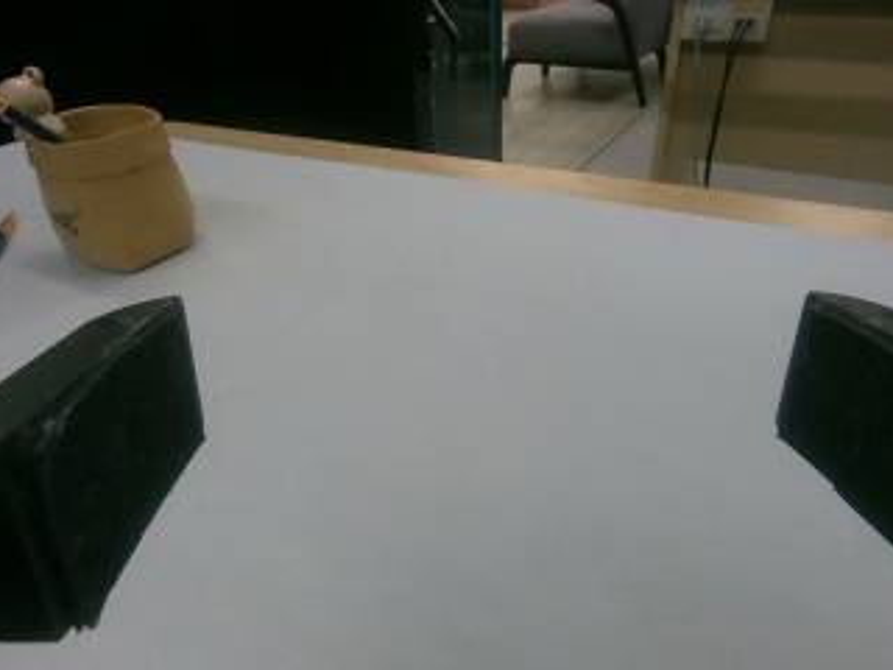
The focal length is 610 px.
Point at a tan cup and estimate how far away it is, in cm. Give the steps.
Pixel: (107, 174)
Opposite edges: (49, 209), (175, 164)
Size in the image = √((175 − 49)² + (209 − 164)²) = 134 px
True size ≈ 7.2 cm
Distance = focal length × true size / size in the image = 610 × 7.2 / 134 = 32.8 cm
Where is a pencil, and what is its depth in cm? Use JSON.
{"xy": [4, 230], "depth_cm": 40.1}
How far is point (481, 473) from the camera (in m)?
0.21
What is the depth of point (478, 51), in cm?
190.0
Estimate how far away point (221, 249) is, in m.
0.37
